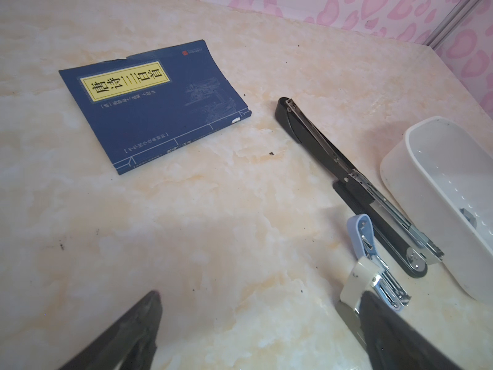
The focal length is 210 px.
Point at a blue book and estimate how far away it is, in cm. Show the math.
Location: (152, 106)
Edge pixels: (88, 123), (217, 65)
Size in the image = √((217 - 88)² + (123 - 65)²) = 141 px
Real size ≈ 18.1 cm
Distance = focal length · real size / size in the image = 210 · 18.1 / 141 = 27.0 cm
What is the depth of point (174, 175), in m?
0.236
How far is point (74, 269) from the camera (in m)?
0.175
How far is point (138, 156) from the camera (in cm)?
22.3
